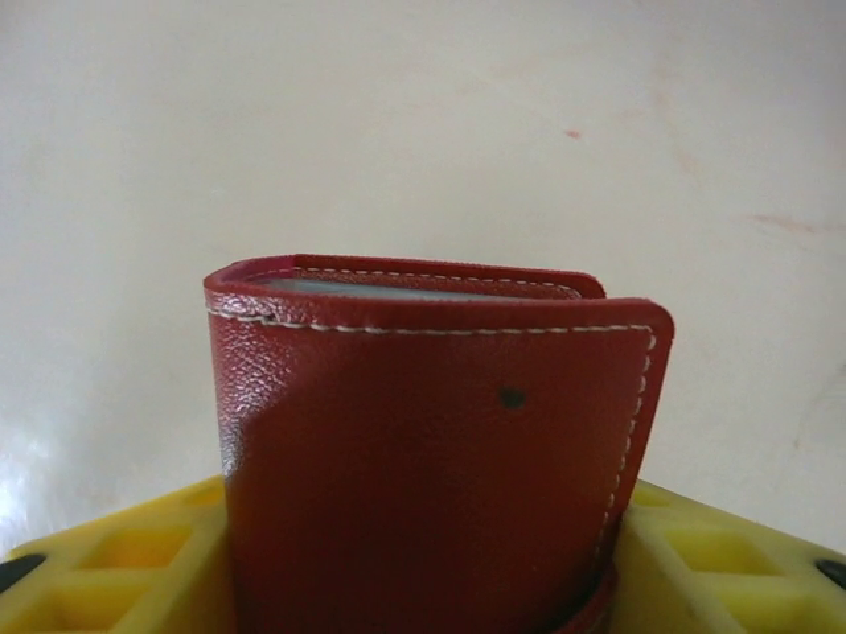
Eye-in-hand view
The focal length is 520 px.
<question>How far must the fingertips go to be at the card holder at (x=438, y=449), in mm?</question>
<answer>33</answer>
